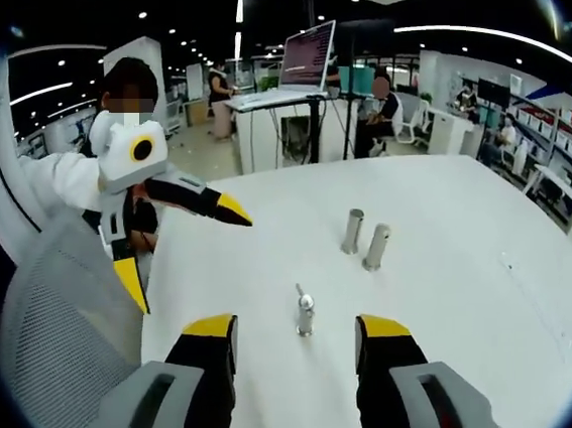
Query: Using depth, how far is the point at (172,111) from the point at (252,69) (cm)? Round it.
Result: 212 cm
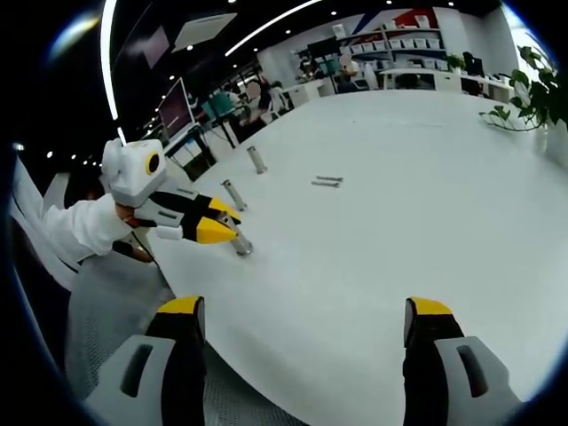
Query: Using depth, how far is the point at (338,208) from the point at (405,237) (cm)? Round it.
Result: 10 cm
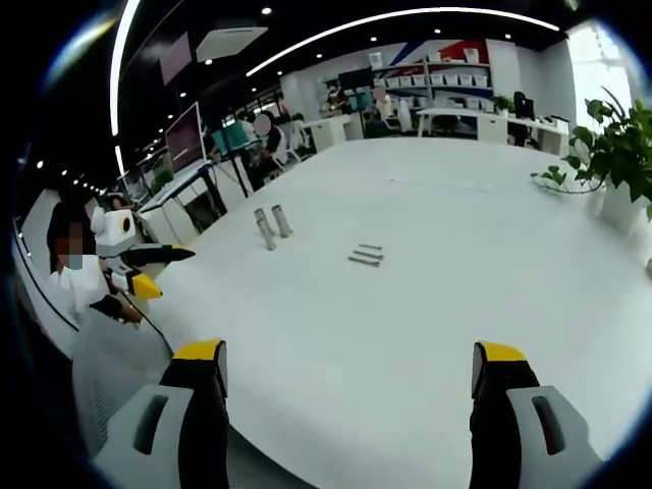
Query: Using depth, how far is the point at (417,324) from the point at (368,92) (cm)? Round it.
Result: 441 cm
